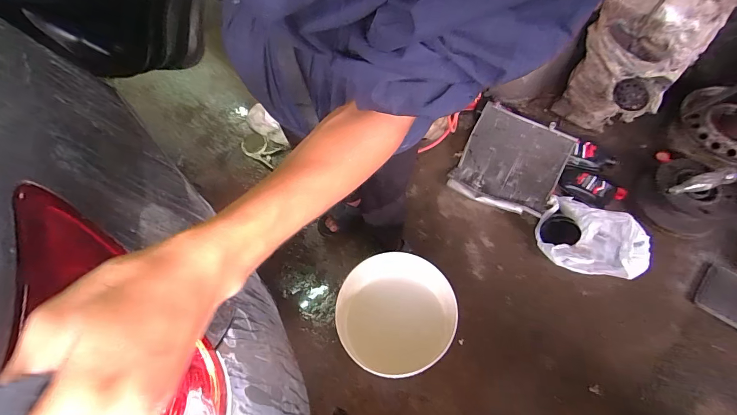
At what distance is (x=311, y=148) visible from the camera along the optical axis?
12.23 inches

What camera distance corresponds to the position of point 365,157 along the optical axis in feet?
1.068

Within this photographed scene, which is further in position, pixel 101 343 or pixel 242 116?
pixel 242 116

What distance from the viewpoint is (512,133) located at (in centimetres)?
139.8

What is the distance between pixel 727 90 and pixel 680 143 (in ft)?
0.612

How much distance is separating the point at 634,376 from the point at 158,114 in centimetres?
208.3

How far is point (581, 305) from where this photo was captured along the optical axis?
1197 millimetres

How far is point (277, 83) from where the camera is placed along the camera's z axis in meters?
0.548

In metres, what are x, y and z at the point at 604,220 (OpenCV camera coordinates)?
(0.762, 0.042, 1.154)

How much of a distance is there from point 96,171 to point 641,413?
4.770 feet

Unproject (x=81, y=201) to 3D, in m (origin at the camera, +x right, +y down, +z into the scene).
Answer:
(-0.293, -0.007, 0.365)

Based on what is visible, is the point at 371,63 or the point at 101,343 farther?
the point at 371,63

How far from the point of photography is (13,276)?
0.258 m

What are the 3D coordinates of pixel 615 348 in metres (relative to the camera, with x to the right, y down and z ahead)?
(0.796, 0.453, 1.153)

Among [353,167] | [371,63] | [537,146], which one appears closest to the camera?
[371,63]

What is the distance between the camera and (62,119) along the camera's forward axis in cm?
44.5

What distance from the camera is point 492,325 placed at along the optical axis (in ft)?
3.975

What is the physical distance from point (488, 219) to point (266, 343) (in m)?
0.968

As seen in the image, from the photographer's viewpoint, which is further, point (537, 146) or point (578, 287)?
point (537, 146)

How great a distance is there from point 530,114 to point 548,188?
0.333 metres

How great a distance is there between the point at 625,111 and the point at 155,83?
1.961m

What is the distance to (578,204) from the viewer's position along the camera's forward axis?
1208mm

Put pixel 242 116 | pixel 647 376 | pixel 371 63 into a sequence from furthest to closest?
pixel 242 116, pixel 647 376, pixel 371 63
